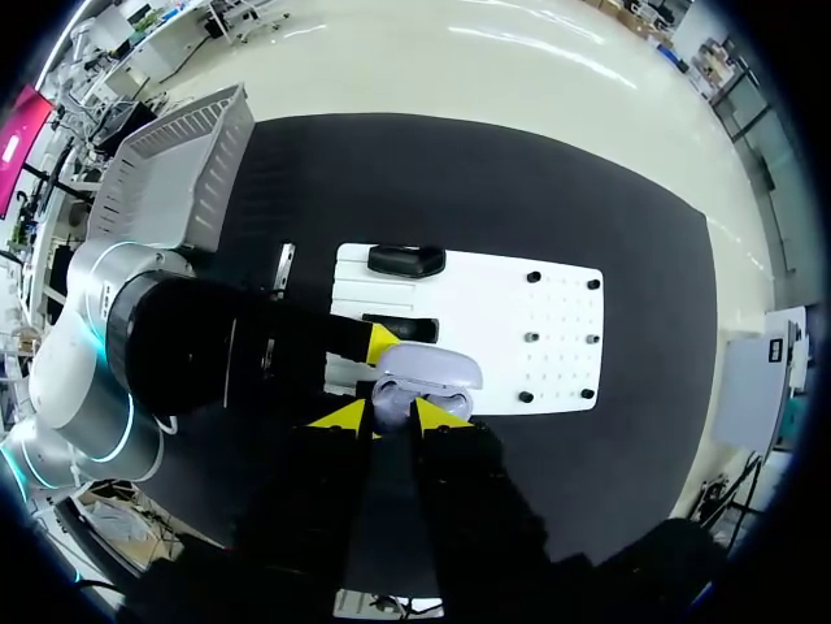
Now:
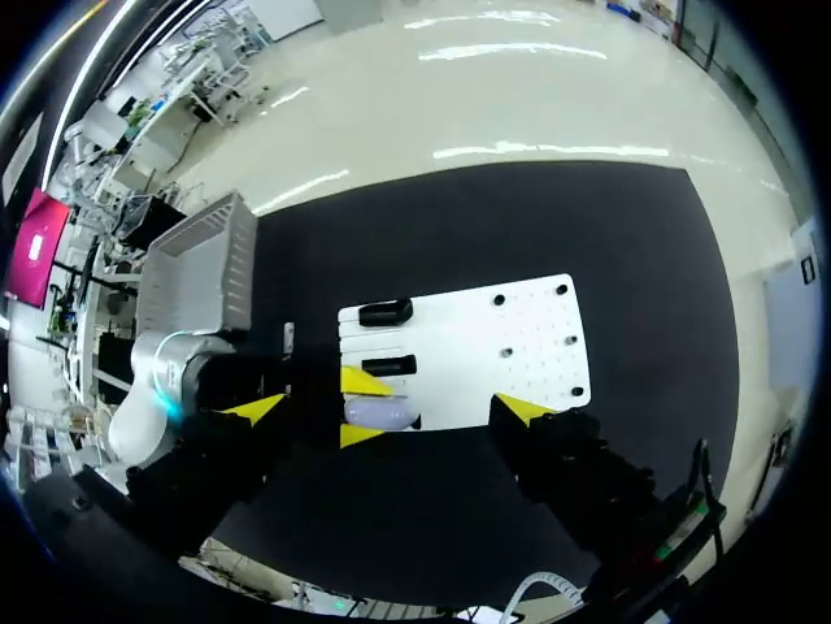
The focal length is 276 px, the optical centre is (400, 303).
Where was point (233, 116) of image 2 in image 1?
[244, 36]
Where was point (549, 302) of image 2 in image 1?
[579, 294]
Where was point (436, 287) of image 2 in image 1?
[464, 245]
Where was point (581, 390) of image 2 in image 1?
[590, 393]
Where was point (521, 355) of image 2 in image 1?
[543, 343]
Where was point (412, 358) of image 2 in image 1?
[433, 322]
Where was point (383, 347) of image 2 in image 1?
[388, 302]
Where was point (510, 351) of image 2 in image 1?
[536, 337]
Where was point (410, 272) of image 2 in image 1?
[436, 220]
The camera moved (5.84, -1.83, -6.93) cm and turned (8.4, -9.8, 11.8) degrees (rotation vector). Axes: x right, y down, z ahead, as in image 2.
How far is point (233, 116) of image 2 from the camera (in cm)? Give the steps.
Match in image 1: (244, 36)
Lens distortion: too large to triangulate
Depth by eye ≈ 200.6 cm
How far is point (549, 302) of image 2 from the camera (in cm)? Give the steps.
Match in image 1: (579, 294)
Lens distortion: too large to triangulate
Depth by eye ≈ 29.0 cm
